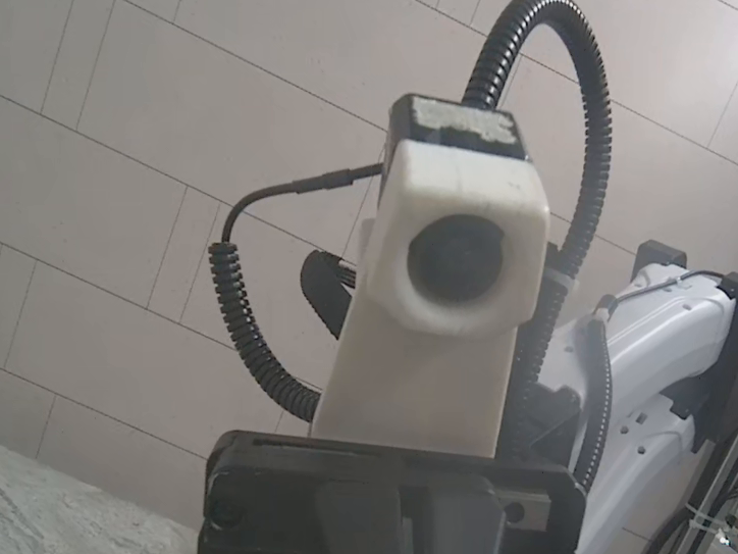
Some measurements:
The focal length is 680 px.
The surface at (41, 34) is how far from the camera?
A) 106.4 cm
B) 72.6 cm
C) 155.7 cm
D) 49.6 cm
Answer: B) 72.6 cm
Is the surface at (242, 148) out past 150 cm from the camera?
A) No
B) Yes
Answer: A) No
Checking: how far is the surface at (660, 236) from my camera right now?
A) 276.7 cm
B) 172.6 cm
C) 107.7 cm
D) 67.2 cm
Answer: D) 67.2 cm
Estimate depth: the surface at (708, 11).
A) 27.8 cm
B) 99.6 cm
C) 65.1 cm
D) 42.5 cm
Answer: C) 65.1 cm
At what distance from the camera does the surface at (341, 453) appear?
A) 16.4 cm
B) 11.6 cm
C) 8.3 cm
Answer: A) 16.4 cm
At what distance from the camera does the surface at (198, 301) appear?
A) 47.8 cm
B) 112.5 cm
C) 73.3 cm
Answer: C) 73.3 cm
the camera and the surface at (96, 98) less than 30 cm apart?
A) No
B) Yes
Answer: A) No
